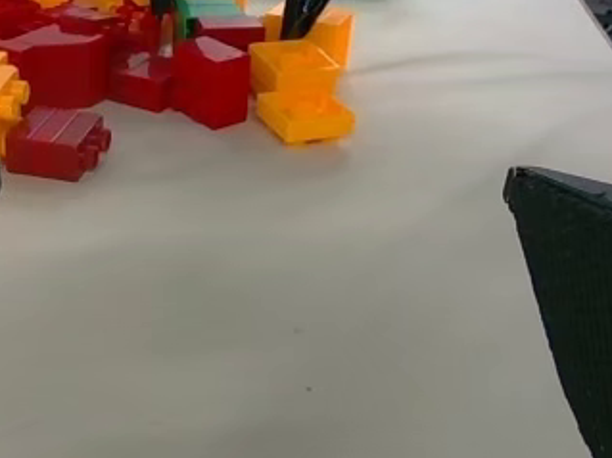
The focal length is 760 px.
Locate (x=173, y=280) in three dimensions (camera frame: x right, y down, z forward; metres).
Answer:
(-0.042, 0.016, 0.239)

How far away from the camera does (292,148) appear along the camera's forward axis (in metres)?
0.33

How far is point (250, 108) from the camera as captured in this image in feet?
1.16

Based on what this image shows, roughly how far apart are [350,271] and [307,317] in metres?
0.03

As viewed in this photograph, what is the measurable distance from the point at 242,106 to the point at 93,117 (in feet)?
0.24

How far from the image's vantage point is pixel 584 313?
9.0 cm

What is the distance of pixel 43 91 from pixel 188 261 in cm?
13.2

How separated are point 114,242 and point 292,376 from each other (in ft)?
0.27

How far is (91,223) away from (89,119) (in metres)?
0.05

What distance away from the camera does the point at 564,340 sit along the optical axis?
0.309 ft

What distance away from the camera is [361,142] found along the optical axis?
345 millimetres

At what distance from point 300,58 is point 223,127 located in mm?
47

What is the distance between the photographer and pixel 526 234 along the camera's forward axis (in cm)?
10.4

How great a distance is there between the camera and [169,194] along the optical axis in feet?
0.94

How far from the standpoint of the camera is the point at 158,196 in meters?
0.28

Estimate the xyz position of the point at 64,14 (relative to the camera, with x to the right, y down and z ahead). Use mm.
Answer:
(-116, -103, 345)

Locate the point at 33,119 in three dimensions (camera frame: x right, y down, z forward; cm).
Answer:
(-10.8, -4.3, 28.9)

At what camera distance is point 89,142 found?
0.940 ft
